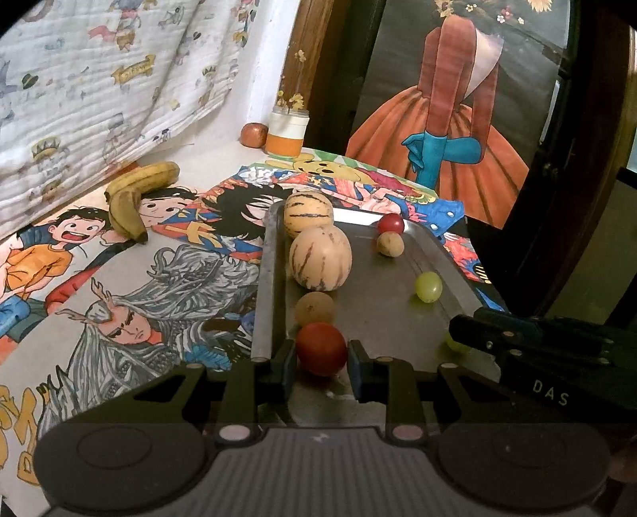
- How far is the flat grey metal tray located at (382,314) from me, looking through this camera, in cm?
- 23.2 cm
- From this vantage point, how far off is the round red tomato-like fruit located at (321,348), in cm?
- 14.9 cm
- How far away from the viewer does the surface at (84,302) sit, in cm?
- 15.7 cm
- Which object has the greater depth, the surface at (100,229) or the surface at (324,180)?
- the surface at (324,180)
